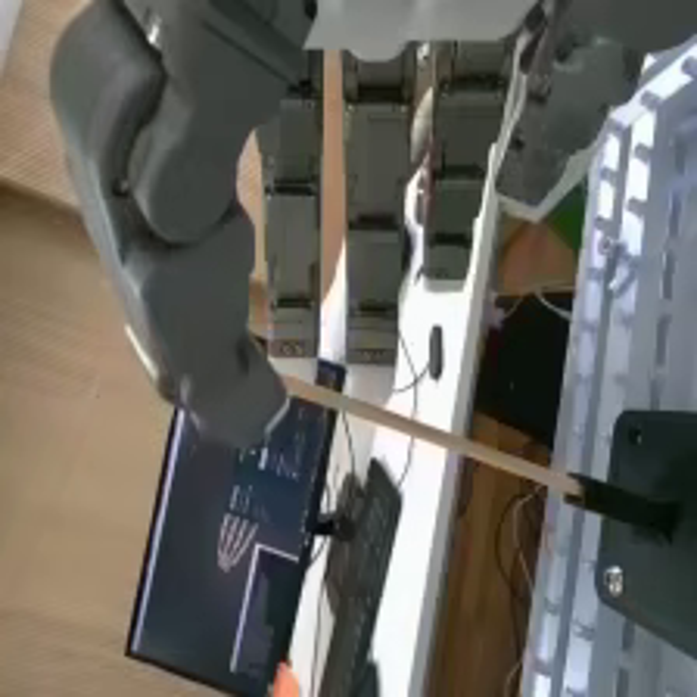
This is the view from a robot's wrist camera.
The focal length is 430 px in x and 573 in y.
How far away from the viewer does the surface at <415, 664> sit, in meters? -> 0.515 m
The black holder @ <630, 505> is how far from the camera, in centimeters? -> 17.0 cm
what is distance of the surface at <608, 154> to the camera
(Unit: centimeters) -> 27.1 cm
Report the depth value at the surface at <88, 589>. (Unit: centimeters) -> 227.8 cm
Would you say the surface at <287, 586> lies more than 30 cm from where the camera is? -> yes
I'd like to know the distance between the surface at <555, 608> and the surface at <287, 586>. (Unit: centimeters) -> 71.7 cm
